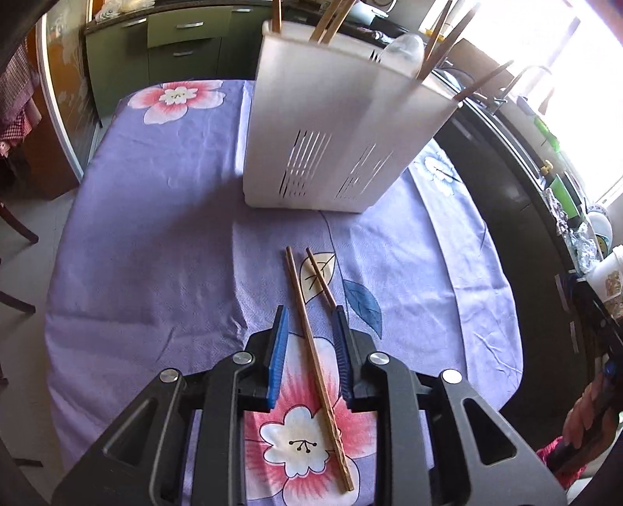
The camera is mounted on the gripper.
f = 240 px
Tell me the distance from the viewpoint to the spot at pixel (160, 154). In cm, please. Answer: 21.5 cm
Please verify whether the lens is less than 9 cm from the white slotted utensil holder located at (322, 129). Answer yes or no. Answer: no
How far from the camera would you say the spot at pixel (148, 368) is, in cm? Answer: 13.3 cm
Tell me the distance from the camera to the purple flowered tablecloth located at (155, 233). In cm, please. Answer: 17.9 cm
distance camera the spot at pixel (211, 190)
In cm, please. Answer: 21.3 cm
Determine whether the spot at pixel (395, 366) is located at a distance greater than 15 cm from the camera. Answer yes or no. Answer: no
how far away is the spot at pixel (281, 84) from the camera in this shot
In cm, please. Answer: 10.7 cm
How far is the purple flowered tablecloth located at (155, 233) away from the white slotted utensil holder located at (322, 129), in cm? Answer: 16.2 cm
